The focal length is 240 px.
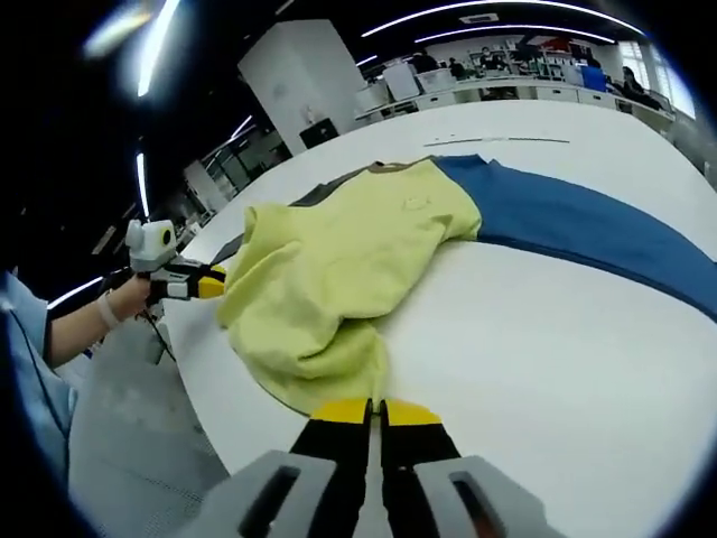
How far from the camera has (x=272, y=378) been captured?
0.162 meters

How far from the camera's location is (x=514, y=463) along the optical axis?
0.240 feet

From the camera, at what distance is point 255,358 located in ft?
0.547

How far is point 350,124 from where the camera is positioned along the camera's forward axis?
2268 millimetres

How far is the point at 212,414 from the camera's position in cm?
17.0

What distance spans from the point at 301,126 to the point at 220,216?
6.618 ft

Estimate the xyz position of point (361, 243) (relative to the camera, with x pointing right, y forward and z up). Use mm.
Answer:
(-9, 220, 41)

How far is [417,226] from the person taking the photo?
19.6 centimetres

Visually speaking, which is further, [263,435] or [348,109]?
[348,109]

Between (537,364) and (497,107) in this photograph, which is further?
(497,107)

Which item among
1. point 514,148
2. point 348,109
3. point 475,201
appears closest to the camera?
point 475,201

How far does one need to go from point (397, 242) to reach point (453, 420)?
0.460 feet

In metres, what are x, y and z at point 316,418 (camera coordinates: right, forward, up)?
(-0.022, 0.084, -0.054)

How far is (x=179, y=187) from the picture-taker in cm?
381.2

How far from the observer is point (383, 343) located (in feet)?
0.488

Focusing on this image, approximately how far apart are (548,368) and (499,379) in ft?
0.098

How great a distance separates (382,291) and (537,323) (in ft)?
0.347

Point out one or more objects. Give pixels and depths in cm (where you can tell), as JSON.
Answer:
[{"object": "blue sleeve", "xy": [583, 230]}, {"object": "yellow garment", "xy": [336, 269], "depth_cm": 20.1}]
